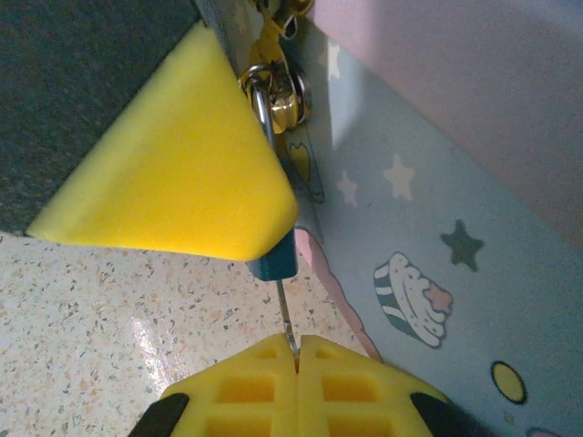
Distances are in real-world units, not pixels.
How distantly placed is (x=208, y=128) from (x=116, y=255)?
157 mm

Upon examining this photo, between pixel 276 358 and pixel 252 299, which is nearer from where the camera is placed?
pixel 276 358

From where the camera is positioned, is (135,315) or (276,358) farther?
(135,315)

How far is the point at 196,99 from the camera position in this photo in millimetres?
45

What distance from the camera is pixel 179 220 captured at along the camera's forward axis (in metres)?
0.054

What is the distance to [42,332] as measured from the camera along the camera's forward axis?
0.564 ft

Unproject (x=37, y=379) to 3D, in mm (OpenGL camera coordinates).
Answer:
(-118, -73, -163)

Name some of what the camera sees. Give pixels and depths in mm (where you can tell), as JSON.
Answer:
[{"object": "thin key", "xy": [284, 310]}, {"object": "dark blue padlock", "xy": [272, 264], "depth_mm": 72}, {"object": "lilac cartoon tin", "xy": [437, 182], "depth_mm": 46}]

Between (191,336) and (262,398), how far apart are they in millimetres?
93

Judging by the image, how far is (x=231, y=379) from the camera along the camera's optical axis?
0.071 m

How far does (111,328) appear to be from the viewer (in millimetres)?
166

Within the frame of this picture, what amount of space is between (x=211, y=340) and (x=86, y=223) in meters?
0.120

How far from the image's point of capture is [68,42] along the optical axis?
1.53 inches

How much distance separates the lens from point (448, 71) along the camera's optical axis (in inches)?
1.47

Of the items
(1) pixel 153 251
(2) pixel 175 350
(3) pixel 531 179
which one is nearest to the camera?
(3) pixel 531 179

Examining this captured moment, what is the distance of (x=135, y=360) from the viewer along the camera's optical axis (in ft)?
0.518

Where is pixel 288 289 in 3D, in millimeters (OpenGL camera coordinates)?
(-2, -29, -157)

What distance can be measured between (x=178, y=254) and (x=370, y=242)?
0.128 meters
